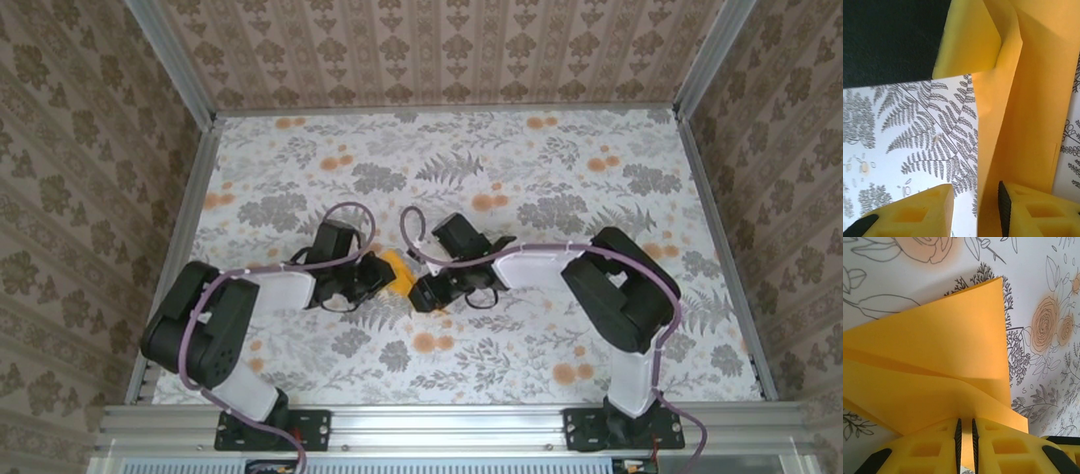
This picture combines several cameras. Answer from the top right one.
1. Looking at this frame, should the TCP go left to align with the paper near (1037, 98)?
No
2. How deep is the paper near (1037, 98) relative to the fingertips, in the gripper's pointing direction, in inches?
Something like 0.6 in.
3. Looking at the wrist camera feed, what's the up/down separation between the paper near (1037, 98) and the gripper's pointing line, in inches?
Moving 1.7 in up aligns it.
